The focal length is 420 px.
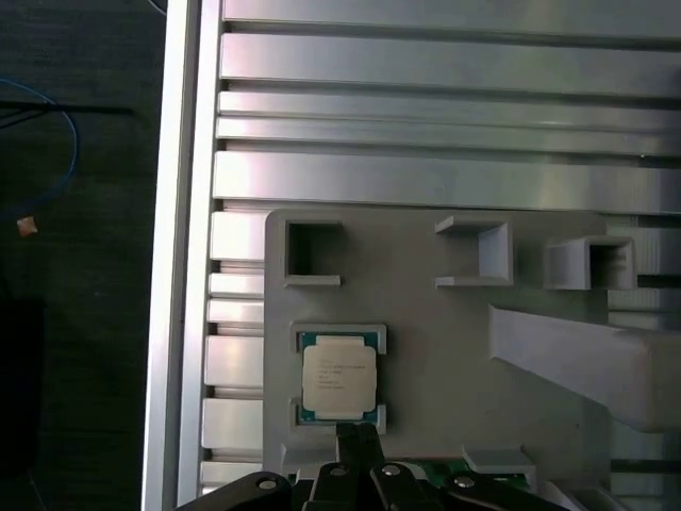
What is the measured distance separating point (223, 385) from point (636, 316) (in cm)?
27.1

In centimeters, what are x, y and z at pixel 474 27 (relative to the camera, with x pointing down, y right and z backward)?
(-15.5, 8.8, -27.6)

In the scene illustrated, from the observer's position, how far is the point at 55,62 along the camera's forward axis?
1143mm

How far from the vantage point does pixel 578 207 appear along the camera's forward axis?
0.893 feet

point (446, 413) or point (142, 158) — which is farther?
point (142, 158)

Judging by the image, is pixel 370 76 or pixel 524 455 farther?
pixel 370 76

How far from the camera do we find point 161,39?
1138 mm

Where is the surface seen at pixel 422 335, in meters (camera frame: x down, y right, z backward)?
(0.047, 0.051, -0.262)

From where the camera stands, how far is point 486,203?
0.271 meters

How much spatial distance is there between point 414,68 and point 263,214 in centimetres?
13.8

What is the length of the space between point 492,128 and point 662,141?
0.114 meters

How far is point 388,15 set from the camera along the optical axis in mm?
276

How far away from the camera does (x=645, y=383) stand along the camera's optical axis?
4.90 inches

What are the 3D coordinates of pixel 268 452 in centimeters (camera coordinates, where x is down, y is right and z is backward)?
(11.8, -4.5, -25.7)

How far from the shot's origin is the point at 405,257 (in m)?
0.264

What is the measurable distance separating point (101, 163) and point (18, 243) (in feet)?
1.016

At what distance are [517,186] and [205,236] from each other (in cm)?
20.4

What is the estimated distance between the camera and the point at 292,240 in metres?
0.239

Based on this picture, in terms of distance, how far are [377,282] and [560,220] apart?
124mm

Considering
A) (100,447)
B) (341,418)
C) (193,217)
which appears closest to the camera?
(341,418)

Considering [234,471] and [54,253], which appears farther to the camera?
[54,253]

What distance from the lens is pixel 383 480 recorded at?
0.101m

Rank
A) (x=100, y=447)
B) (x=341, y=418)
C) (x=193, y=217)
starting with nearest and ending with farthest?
1. (x=341, y=418)
2. (x=193, y=217)
3. (x=100, y=447)
